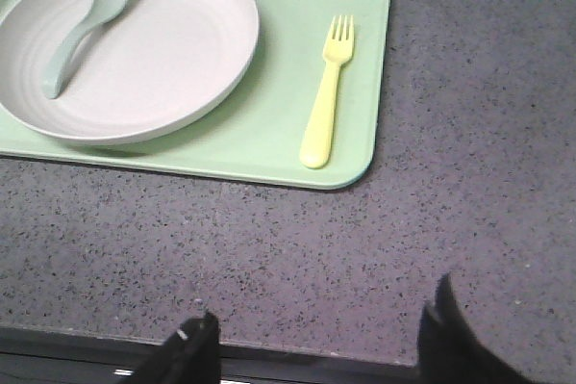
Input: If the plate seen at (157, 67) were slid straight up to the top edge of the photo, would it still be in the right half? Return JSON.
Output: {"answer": "no"}
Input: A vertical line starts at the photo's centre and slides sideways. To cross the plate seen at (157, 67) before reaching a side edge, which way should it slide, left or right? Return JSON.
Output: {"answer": "left"}
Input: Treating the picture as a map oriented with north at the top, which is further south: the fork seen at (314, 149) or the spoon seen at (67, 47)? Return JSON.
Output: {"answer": "the fork"}
